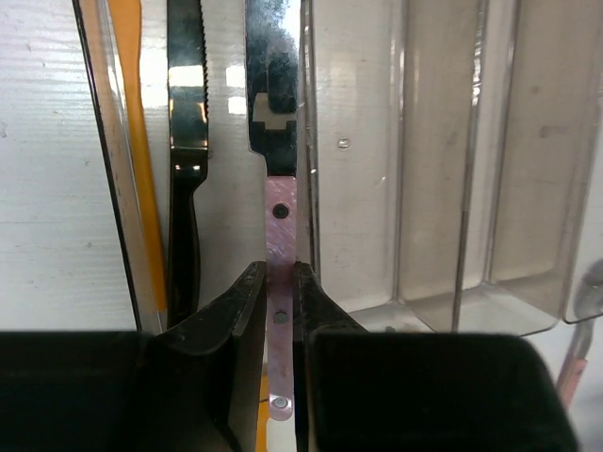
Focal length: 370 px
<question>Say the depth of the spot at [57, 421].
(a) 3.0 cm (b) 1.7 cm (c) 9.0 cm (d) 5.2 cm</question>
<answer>(a)</answer>
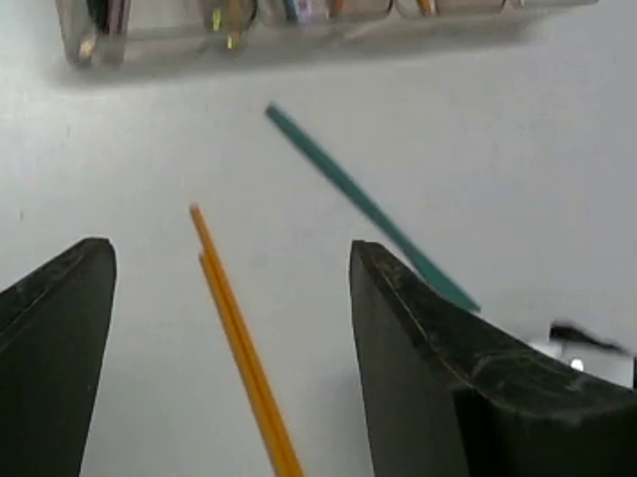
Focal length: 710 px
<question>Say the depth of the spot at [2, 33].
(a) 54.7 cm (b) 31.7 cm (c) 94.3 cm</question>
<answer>(b)</answer>
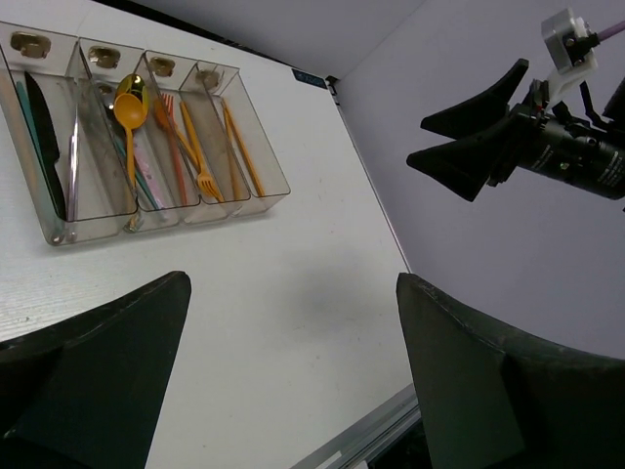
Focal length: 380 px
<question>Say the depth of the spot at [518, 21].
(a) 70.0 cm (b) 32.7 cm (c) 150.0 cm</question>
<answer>(a)</answer>
